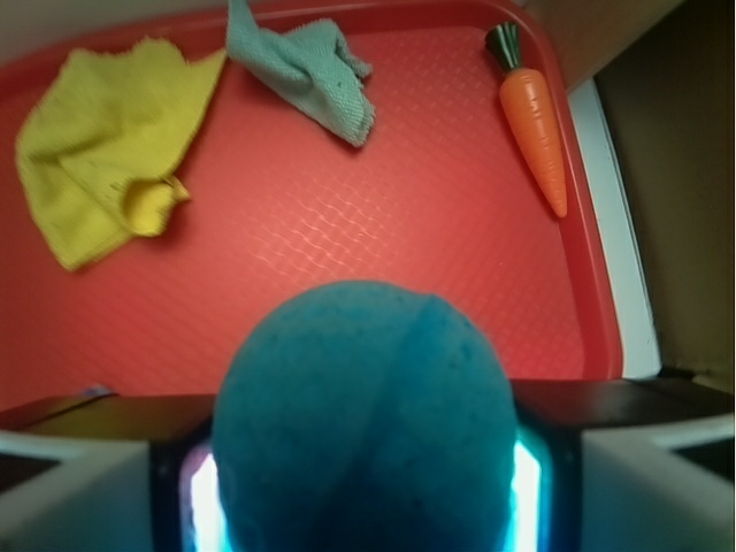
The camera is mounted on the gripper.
> Is the gap between the camera and the surface at x=18, y=35 smaller than 10 centimeters?
No.
> Depth to the surface at x=539, y=201, please. Measure in cm.
Roughly 25.4 centimeters.
> What is the true 3D distance from the surface at x=530, y=193 to the surface at x=235, y=292? Measure in cm.
Roughly 20.5 centimeters.
